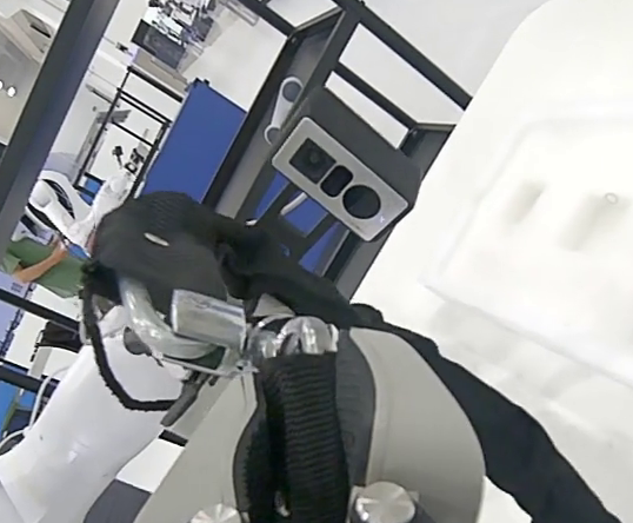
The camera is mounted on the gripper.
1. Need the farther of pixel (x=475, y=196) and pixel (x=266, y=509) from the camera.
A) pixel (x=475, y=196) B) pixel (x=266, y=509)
A
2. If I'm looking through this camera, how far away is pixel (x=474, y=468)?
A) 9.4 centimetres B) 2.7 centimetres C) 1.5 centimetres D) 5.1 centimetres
A
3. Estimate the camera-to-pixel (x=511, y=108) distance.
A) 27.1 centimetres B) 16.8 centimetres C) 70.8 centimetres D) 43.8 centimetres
C
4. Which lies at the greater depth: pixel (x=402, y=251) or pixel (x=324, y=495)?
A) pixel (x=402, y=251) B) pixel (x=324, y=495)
A
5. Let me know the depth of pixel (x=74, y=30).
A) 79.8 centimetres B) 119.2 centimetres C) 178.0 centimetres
A
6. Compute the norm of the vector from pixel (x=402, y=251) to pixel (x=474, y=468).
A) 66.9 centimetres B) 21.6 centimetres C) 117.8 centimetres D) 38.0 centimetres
A
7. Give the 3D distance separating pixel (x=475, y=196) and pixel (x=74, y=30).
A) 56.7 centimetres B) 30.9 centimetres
A
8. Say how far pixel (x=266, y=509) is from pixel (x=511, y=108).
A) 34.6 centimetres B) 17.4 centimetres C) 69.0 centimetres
C
